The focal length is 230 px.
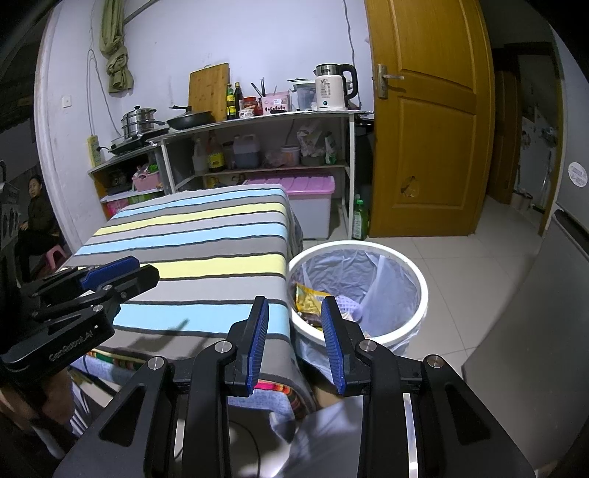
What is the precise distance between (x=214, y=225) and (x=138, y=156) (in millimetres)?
1263

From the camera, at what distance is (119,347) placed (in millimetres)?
199

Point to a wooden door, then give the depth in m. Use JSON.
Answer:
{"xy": [431, 121], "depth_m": 0.885}

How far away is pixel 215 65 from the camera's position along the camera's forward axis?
3.508 ft

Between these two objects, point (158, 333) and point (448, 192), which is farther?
point (448, 192)

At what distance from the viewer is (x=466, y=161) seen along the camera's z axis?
973mm

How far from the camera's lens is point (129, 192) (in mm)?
1189

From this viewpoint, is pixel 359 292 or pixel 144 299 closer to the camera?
pixel 144 299

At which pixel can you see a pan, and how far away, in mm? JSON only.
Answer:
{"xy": [191, 120], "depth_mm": 1056}

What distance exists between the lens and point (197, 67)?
1.109 m

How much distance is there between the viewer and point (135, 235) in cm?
45.5

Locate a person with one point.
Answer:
(35, 221)

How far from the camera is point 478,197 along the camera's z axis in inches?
42.66

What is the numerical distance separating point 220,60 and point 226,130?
0.552 metres

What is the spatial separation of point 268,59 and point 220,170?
826mm

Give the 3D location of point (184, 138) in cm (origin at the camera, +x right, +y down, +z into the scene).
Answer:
(-71.3, -71.9, 124.8)

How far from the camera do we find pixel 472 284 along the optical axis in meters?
0.893

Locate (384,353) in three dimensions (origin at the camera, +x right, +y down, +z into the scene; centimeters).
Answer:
(3.4, 4.0, 7.4)

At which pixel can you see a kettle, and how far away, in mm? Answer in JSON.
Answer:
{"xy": [333, 88], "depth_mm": 805}

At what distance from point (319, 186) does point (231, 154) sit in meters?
0.631

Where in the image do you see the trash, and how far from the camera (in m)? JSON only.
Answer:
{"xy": [313, 300], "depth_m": 0.389}

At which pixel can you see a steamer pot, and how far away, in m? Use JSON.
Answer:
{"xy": [138, 121], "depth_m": 1.035}
